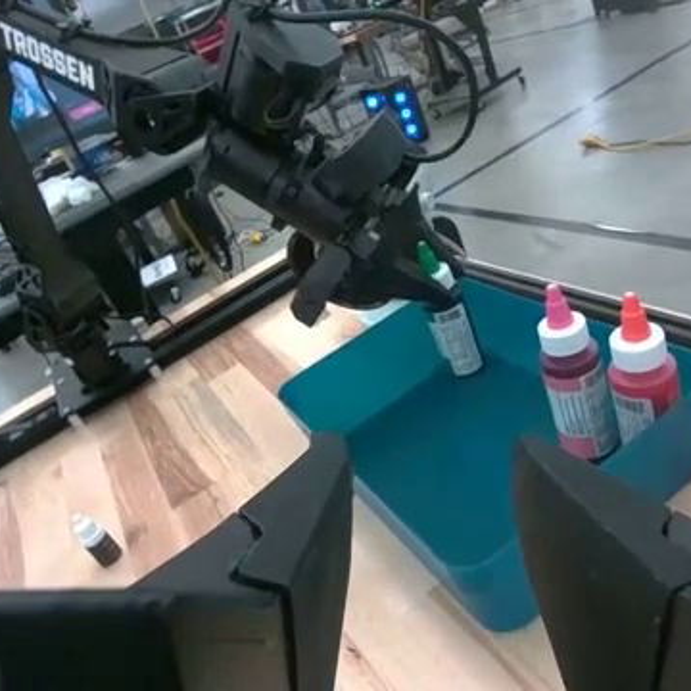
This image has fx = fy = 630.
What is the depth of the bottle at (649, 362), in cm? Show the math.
True span ~ 3.3 cm
Opposite edges: (609, 371), (673, 358)
Span in the image = sqrt((673 - 609)**2 + (371 - 358)**2) = 65 px
Distance from the camera = focal length * true span / span in the image = 630 * 3.3 / 65 = 32.0 cm
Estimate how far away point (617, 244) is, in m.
2.59
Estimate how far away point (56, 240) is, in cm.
67.4
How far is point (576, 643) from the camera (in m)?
0.08
